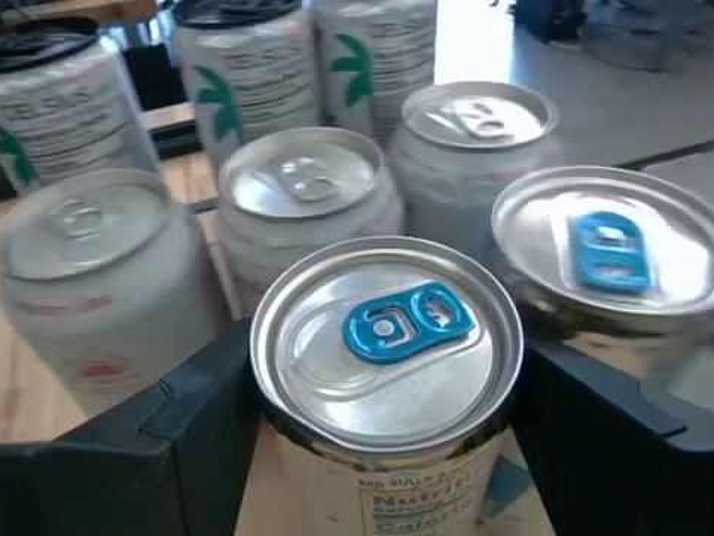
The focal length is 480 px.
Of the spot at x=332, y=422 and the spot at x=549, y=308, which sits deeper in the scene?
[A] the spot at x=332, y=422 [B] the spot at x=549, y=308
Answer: [B] the spot at x=549, y=308
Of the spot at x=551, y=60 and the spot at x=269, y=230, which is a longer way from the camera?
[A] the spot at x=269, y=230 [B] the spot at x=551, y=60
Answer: [B] the spot at x=551, y=60
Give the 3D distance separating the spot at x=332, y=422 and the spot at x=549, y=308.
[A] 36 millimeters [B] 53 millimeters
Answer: [B] 53 millimeters
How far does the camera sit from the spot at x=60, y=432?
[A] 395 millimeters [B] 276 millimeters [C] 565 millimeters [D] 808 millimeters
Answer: [A] 395 millimeters
